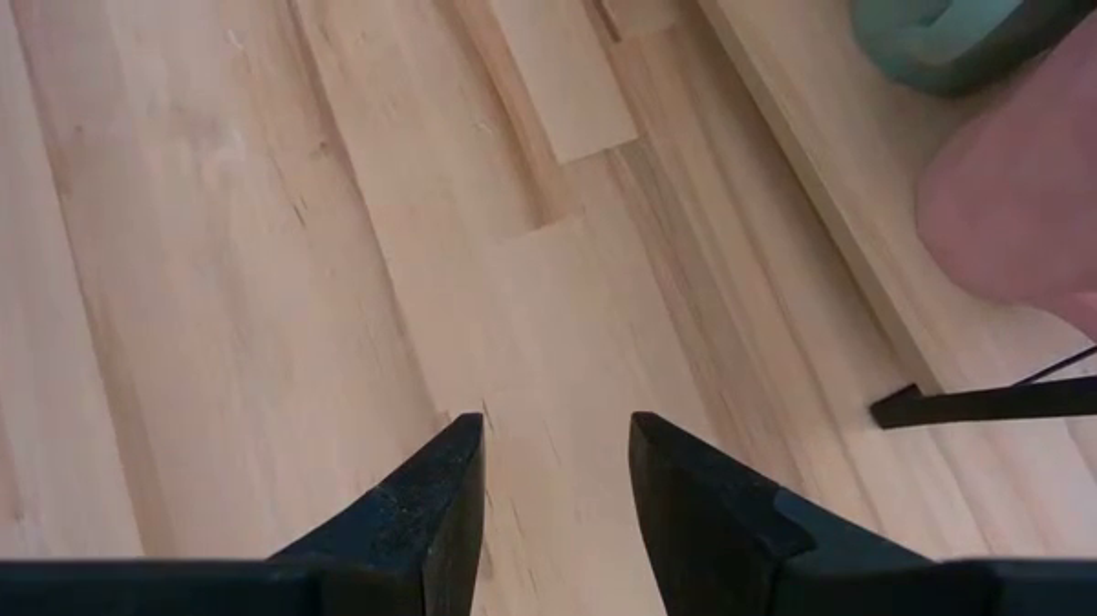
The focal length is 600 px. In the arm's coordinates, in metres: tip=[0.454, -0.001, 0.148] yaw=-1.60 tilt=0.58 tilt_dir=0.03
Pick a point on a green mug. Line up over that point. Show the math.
Green mug: at (944, 44)
Going straight down, the gripper lands at: (547, 453)
Error right in the picture ≈ 0.127 m
Error up in the picture ≈ 0.127 m
Picture right, in the arm's axes = (cos(yaw), sin(yaw)) = (cos(-1.60), sin(-1.60)) = (-0.029, -1.000)
Picture up, in the arm's axes = (-sin(yaw), cos(yaw)) = (1.000, -0.029)
Move = error right × picture right + error up × picture up = 0.127 × (-0.029, -1.000) + 0.127 × (1.000, -0.029) = (0.123, -0.131) m
New position = tip + move = (0.454, -0.001) + (0.123, -0.131) = (0.577, -0.132) m
Length of the move = √(0.123² + (-0.131)²) = 0.180 m
Lined up before the move (within 0.02 m)? 0.180 ≥ 0.02, so no
